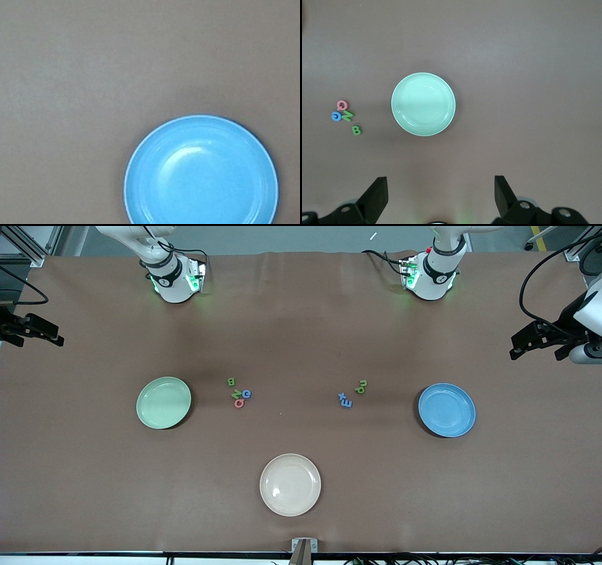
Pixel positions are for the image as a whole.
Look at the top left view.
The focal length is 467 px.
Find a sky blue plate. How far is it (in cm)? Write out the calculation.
Pixel: (201, 189)
Edge pixels: (124, 190), (278, 190)
Span in the image = 278 - 124 = 154 px
Actual span ≈ 20.1 cm
Depth = focal length · actual span / span in the image = 467 · 20.1 / 154 = 61.0 cm
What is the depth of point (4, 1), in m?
0.599
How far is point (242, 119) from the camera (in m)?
0.616
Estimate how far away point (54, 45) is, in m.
0.606
